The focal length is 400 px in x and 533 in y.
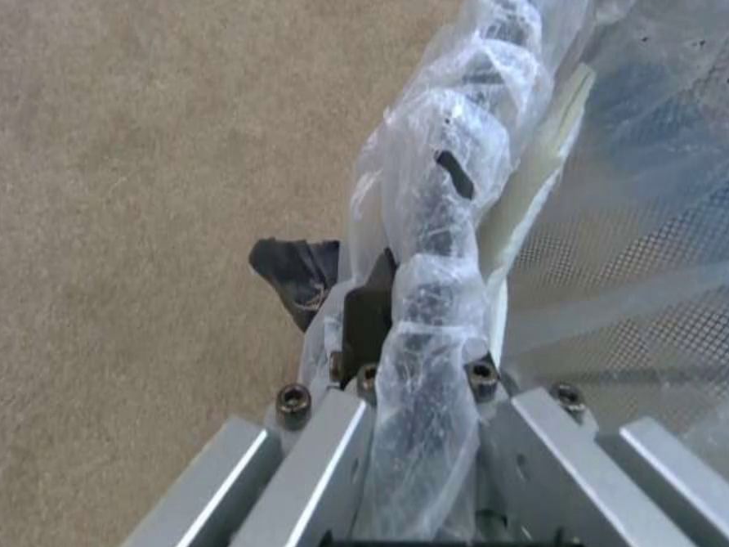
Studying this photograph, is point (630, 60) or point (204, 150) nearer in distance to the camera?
point (630, 60)

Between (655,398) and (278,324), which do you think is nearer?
(655,398)

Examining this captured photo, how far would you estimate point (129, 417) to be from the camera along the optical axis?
13.38 inches

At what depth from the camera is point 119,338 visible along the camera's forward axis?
0.358 m

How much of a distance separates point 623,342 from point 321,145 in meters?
0.362

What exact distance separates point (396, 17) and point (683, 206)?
49.1cm

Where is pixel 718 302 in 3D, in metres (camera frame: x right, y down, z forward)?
(0.172, 0.011, 0.192)

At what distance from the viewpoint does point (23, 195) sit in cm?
37.7

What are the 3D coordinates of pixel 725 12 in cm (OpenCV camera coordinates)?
(14.5, -7.8, 16.1)

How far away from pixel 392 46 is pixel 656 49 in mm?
446

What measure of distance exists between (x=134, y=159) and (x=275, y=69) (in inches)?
7.32

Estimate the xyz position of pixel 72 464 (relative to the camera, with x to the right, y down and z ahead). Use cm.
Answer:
(-23.7, 11.6, 31.9)

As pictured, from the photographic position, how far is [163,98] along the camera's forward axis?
1.478 feet

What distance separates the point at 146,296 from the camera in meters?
0.375

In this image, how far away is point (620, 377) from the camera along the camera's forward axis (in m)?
0.216

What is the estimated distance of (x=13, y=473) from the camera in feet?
1.007

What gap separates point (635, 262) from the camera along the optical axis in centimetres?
21.3

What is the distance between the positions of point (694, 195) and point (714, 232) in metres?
0.016

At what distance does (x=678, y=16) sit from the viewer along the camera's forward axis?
0.533 ft

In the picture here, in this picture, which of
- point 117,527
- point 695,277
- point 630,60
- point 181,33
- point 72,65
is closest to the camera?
point 630,60

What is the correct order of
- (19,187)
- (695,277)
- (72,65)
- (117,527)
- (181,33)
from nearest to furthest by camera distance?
(695,277) → (117,527) → (19,187) → (72,65) → (181,33)

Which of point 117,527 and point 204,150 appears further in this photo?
point 204,150

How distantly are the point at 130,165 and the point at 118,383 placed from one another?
0.567ft
